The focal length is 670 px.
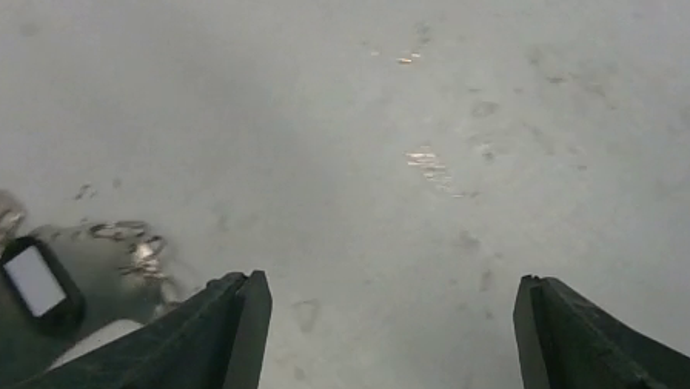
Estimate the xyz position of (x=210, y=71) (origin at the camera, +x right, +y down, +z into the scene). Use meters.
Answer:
(-0.059, -0.054, 0.303)

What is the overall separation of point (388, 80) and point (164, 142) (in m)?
0.10

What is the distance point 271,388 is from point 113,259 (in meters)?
0.09

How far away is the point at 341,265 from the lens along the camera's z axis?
0.28 metres

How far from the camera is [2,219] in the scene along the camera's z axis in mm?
311

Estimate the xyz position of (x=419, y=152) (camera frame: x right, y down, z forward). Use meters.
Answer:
(0.032, -0.017, 0.280)

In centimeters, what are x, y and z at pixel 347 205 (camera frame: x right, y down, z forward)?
(0.2, 0.5, 28.2)

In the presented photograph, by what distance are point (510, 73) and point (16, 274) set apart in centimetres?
23.2

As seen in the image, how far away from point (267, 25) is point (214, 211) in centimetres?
8.5

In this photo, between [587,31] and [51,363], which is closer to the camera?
[587,31]

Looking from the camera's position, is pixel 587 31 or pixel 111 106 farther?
pixel 111 106

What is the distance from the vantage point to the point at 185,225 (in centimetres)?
29.5

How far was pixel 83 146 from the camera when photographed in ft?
1.01

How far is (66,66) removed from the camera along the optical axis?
31.6 centimetres

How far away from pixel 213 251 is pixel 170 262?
0.02 m

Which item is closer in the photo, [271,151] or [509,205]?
[509,205]

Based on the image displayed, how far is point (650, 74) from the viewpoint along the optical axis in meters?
0.27

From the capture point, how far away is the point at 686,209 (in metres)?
0.26

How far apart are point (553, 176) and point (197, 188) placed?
151mm

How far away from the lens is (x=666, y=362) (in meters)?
0.09

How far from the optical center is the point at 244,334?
5.32 inches
